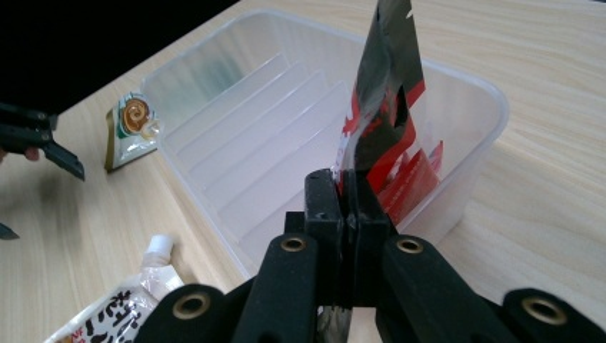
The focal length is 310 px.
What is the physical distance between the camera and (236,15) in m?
0.514

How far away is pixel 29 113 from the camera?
0.289m

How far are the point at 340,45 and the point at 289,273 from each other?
0.620 ft

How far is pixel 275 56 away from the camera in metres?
0.271

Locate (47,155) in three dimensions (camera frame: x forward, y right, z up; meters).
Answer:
(0.291, -0.240, 0.015)

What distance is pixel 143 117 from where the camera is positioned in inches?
14.54

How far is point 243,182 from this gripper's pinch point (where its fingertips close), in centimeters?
10.5

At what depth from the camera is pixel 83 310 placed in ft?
0.758

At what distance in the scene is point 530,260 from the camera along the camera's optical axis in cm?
17.9

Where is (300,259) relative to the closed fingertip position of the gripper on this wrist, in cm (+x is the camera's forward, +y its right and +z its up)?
(-4.8, -0.9, -1.2)

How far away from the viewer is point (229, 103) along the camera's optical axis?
0.850ft

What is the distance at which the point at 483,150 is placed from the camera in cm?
13.7

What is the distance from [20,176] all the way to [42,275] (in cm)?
19.3

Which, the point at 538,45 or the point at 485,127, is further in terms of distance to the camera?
the point at 538,45

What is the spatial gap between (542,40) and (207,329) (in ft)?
1.172

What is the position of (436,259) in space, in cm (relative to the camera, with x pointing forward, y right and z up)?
(6.4, 2.8, -1.8)

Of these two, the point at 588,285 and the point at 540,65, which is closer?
the point at 588,285

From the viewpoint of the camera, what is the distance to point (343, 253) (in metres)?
0.077

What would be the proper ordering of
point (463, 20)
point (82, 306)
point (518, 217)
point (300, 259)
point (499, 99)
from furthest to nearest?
point (463, 20) > point (82, 306) > point (518, 217) > point (499, 99) > point (300, 259)

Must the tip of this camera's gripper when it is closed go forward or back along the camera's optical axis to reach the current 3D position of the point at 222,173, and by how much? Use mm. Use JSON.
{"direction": "forward", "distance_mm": 99}

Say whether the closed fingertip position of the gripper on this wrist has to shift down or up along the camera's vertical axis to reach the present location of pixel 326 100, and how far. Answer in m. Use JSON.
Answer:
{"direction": "up", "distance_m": 0.060}

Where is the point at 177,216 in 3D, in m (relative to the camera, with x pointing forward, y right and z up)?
(0.275, -0.111, -0.040)

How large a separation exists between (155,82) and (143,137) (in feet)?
0.395

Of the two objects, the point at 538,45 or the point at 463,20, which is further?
the point at 463,20

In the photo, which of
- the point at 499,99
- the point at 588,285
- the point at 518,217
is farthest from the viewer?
the point at 518,217

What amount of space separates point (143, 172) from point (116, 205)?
42 mm

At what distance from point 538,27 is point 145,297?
407mm
